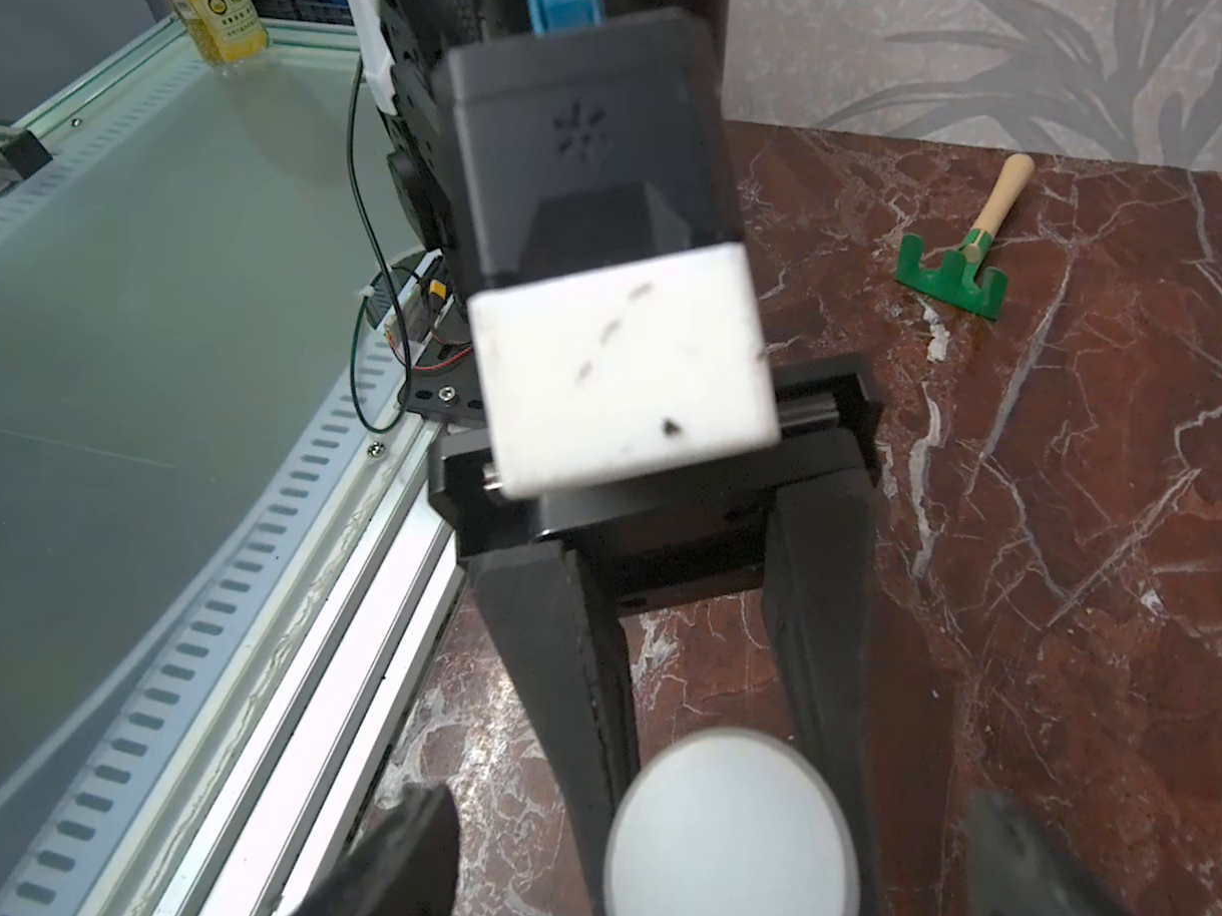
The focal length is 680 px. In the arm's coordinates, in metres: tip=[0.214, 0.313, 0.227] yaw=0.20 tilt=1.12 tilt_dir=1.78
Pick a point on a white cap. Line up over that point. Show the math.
White cap: at (731, 878)
Spot straight below the gripper: (710, 835)
Gap right in the image ≈ 0.003 m
Gap up in the image ≈ -0.006 m
Image right, in the arm's axes = (cos(yaw), sin(yaw)) = (cos(0.20), sin(0.20)) = (0.980, 0.199)
Image up, in the arm's axes = (-sin(yaw), cos(yaw)) = (-0.199, 0.980)
Move = gap right * image right + gap up * image up = 0.003 * (0.980, 0.199) + (-0.006) * (-0.199, 0.980) = (0.004, -0.005) m
Goal = tip + move = (0.214, 0.313) + (0.004, -0.005) = (0.218, 0.308) m
Distance to move = sqrt(0.004^2 + (-0.005)^2) = 0.006 m
Lined up already (within 0.02 m)? 0.006 < 0.02, so yes
